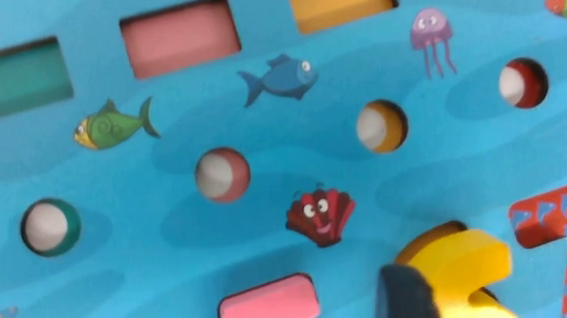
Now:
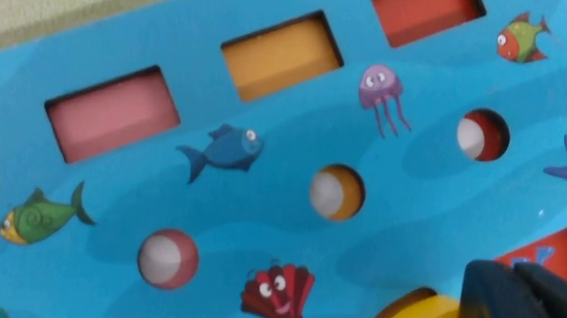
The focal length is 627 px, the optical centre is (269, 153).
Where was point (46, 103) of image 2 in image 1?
[121, 21]
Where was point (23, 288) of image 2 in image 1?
[92, 189]
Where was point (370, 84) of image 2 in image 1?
[421, 26]
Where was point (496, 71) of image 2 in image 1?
[542, 23]
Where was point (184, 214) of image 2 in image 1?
[240, 135]
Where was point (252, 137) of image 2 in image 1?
[307, 68]
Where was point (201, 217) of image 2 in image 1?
[256, 139]
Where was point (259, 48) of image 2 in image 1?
out of view
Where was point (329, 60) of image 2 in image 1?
[385, 0]
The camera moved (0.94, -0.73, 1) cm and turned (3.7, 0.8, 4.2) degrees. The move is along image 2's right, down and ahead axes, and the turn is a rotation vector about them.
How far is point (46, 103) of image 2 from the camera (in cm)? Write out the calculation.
Match in image 1: (121, 21)
Lens distortion: small
Without the rotation = (121, 21) rotated by (-3.7, -0.8, -4.2) degrees = (106, 74)
Disparity in x = 106 − 46 = 60 px
Pixels from centre = 106 − 269 = -163 px
Depth = (focal length × move right − pixels from centre × move ahead) ÷ disparity = (627 × 0.94 − (-163) × 1) ÷ 60 = (589.38 − (-163)) ÷ 60 = 752.38 ÷ 60 = 12.5 cm
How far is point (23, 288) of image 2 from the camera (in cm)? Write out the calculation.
Match in image 1: (92, 189)
Lens distortion: small
Without the rotation = (92, 189) rotated by (-3.7, -0.8, -4.2) degrees = (86, 243)
Disparity in x = 86 − 23 = 63 px
Pixels from centre = 86 − 269 = -183 px
Depth = (focal length × move right − pixels from centre × move ahead) ÷ disparity = (627 × 0.94 − (-183) × 1) ÷ 63 = (589.38 − (-183)) ÷ 63 = 772.38 ÷ 63 = 12.3 cm
